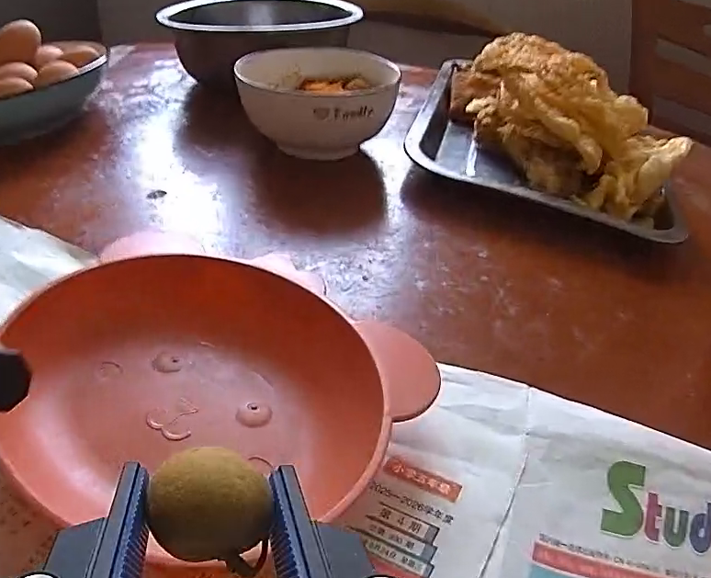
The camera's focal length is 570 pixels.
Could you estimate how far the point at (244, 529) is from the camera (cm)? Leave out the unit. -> 9.9
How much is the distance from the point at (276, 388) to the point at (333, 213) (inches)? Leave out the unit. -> 5.6
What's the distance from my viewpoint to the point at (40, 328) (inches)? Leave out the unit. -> 8.2
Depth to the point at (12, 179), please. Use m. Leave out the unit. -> 0.350
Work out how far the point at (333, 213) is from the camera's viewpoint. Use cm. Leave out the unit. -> 33.2
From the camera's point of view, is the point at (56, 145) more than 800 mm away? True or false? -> false
